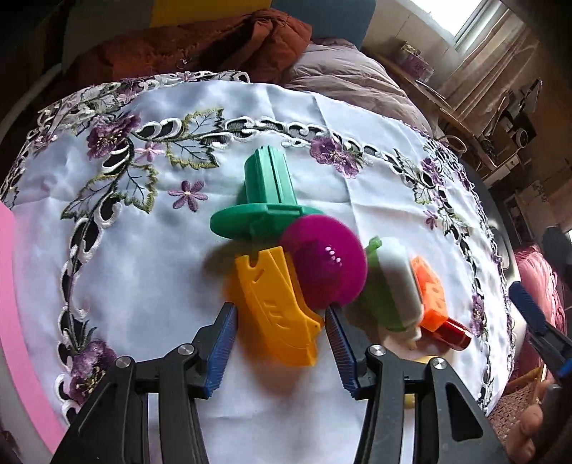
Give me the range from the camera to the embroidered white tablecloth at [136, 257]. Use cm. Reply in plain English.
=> The camera sees the embroidered white tablecloth at [136, 257] at a depth of 11.5 cm.
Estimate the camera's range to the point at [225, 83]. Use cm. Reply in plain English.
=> From where the picture was taken, the point at [225, 83] is about 21.4 cm away.
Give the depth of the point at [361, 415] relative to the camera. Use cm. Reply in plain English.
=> From the lens, the point at [361, 415] is about 11.6 cm away.
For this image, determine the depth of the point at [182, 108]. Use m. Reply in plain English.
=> The z-distance from the camera to the point at [182, 108] is 0.175 m.
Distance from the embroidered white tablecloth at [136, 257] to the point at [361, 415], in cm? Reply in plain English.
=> The direct distance between the point at [361, 415] and the embroidered white tablecloth at [136, 257] works out to 18.5 cm.
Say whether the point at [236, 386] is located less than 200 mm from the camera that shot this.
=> yes
